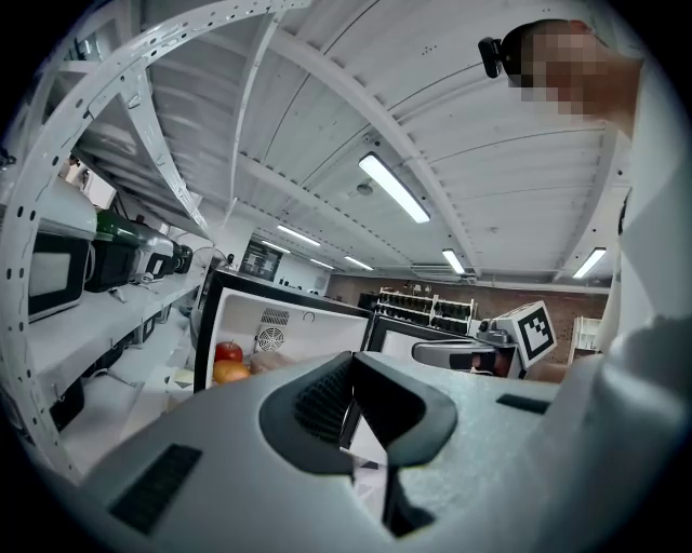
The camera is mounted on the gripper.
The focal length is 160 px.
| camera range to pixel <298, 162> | 2.04 m |
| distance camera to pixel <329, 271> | 5.18 m |
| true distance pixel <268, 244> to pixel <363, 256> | 2.84 m |
